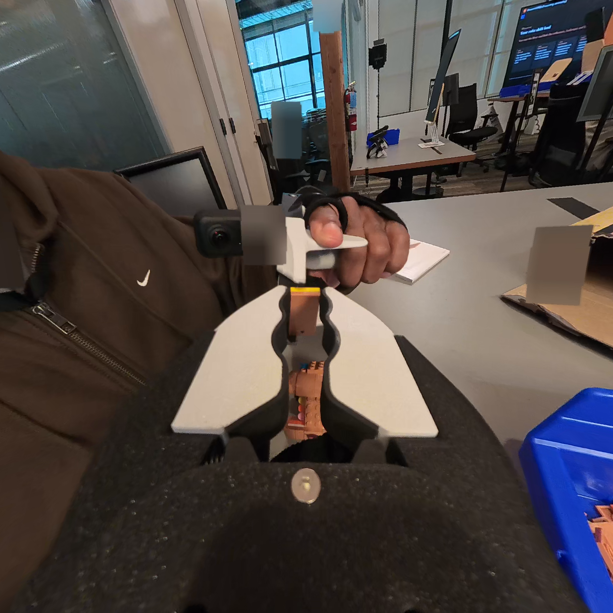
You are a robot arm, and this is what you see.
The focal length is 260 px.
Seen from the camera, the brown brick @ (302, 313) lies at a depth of 14.2 centimetres.
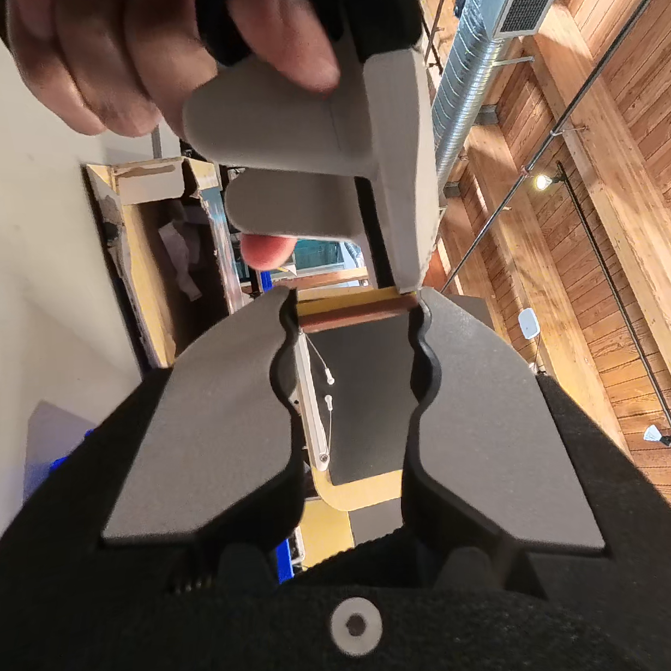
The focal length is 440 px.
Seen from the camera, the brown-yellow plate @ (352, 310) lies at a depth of 11.9 centimetres.
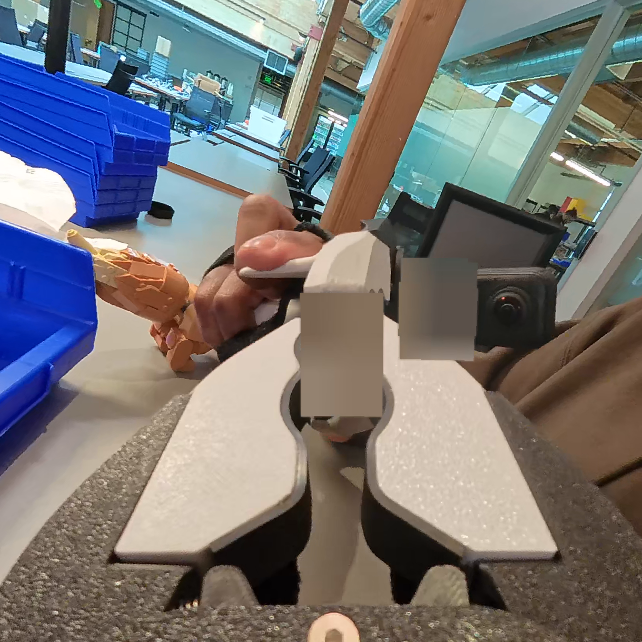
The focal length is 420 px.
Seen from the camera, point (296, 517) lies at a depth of 7.0 centimetres.
